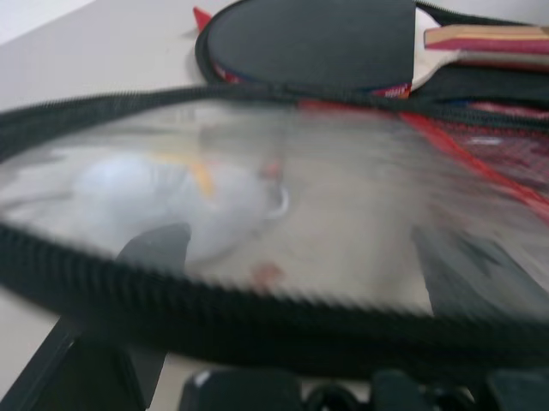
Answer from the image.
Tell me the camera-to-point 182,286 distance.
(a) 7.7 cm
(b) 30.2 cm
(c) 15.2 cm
a
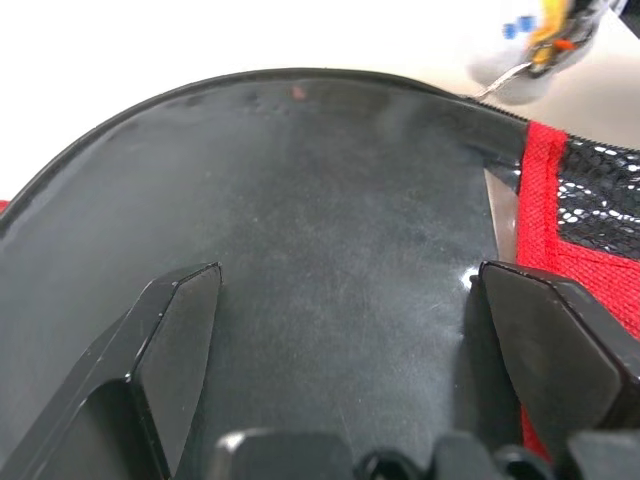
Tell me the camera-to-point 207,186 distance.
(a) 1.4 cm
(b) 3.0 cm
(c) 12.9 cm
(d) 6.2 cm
c
